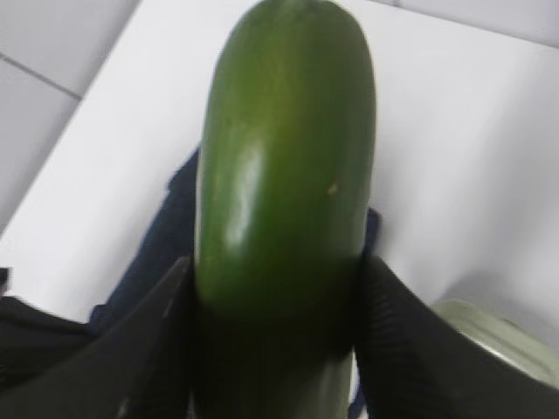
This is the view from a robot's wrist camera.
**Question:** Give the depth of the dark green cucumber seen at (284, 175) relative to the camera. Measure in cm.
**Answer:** Approx. 8.6 centimeters

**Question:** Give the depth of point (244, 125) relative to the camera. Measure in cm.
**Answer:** Approx. 8.5 centimeters

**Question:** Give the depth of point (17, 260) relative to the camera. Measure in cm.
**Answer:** Approx. 65.8 centimeters

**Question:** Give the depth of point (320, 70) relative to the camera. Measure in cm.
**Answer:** Approx. 8.6 centimeters

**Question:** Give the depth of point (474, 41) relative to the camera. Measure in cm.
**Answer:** Approx. 42.9 centimeters

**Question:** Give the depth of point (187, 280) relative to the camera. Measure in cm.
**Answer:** Approx. 10.1 centimeters

